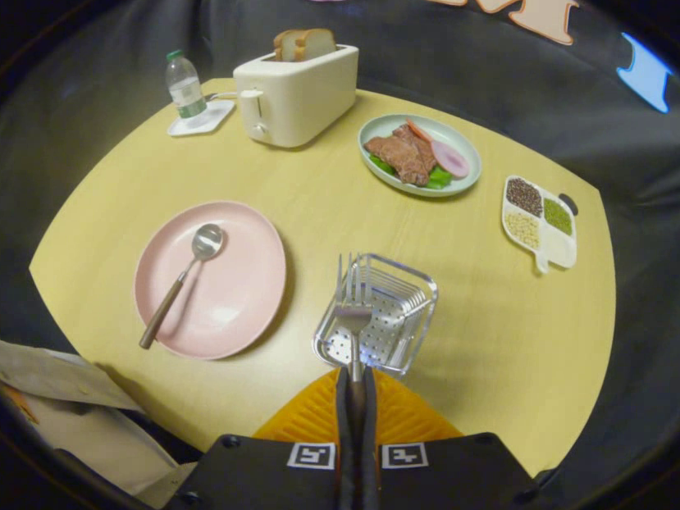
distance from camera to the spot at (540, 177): 39.6 cm
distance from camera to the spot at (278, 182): 37.6 cm
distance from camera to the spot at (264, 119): 34.2 cm
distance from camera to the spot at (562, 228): 31.9 cm
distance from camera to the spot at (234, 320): 28.1 cm
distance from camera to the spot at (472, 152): 37.8 cm
